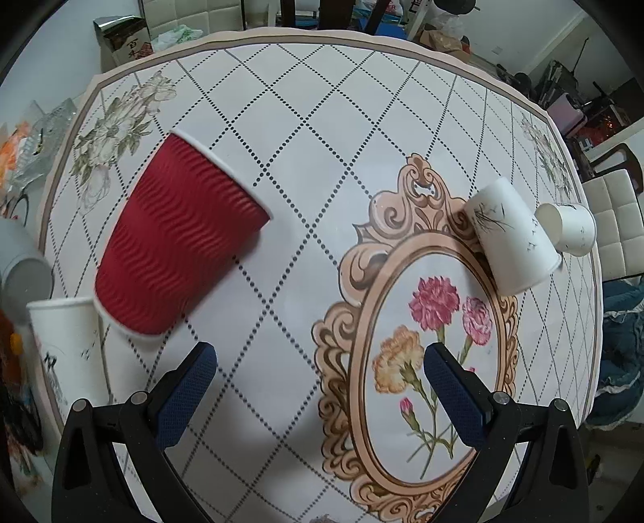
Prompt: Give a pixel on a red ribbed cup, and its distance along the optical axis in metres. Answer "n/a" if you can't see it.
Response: column 177, row 241, 0.10 m

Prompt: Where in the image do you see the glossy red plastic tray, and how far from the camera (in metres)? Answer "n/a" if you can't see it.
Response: n/a

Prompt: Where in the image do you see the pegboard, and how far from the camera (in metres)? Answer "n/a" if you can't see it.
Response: n/a

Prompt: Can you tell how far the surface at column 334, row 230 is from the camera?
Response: 0.18 m

